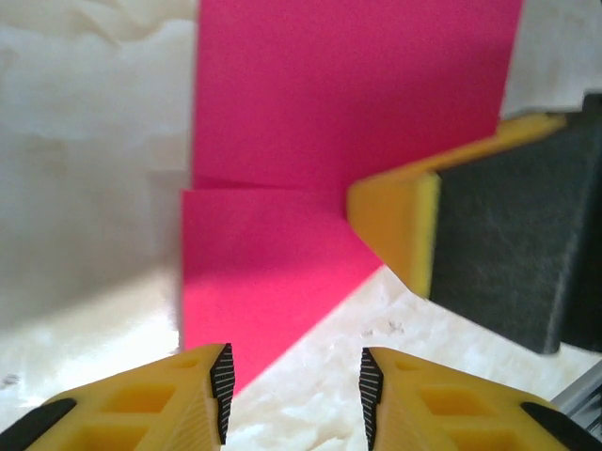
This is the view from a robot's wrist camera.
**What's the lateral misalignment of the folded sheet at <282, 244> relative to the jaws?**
0.006 m to the left

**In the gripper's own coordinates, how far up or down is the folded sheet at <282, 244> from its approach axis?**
0.004 m up

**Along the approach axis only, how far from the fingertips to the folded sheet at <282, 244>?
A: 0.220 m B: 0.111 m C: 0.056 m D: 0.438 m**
C

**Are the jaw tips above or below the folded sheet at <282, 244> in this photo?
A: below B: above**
A

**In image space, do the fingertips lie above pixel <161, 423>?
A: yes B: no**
A

